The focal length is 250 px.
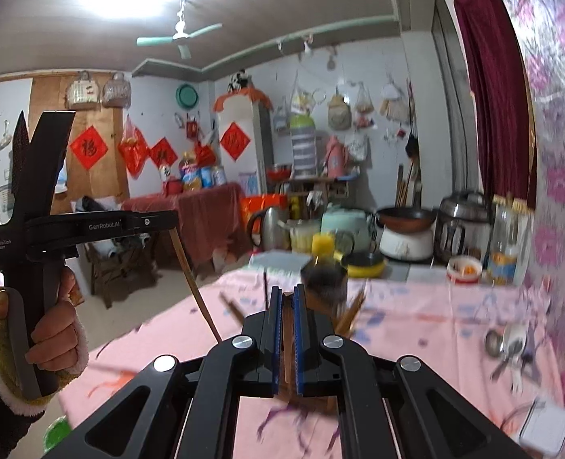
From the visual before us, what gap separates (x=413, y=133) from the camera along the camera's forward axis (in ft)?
6.562

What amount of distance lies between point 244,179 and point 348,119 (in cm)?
128.9

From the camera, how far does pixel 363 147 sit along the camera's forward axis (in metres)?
2.249

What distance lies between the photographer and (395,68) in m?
1.895

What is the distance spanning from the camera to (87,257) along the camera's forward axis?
62.21 inches

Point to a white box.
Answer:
[545,426]

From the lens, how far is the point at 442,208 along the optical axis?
32.94 inches

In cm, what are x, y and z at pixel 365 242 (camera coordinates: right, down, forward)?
(33.1, 5.3, 96.1)

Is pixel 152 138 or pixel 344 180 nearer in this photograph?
pixel 344 180

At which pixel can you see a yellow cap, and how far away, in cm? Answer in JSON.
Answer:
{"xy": [323, 244], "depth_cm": 36.2}

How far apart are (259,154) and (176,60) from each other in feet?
4.950

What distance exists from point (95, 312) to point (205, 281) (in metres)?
1.038

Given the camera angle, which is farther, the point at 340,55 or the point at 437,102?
the point at 340,55

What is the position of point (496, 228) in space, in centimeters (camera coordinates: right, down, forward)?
(67.3, -0.2, 57.1)

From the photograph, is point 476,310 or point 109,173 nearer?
point 476,310

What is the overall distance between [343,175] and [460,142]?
1.161 m

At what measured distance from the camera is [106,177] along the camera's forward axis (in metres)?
2.015

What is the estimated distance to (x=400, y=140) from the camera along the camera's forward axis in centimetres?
212.5

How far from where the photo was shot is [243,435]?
0.932 ft
